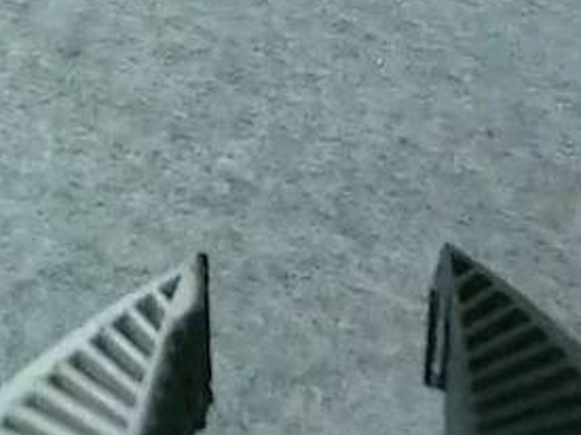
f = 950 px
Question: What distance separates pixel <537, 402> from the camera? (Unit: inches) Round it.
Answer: roughly 4 inches

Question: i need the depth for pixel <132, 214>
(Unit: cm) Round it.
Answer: roughly 26 centimetres

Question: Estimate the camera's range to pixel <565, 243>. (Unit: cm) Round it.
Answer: roughly 26 centimetres

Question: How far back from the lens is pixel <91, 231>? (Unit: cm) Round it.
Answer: roughly 25 centimetres

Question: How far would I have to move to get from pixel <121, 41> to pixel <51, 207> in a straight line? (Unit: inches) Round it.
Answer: roughly 3 inches

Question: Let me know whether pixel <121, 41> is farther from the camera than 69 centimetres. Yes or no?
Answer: no

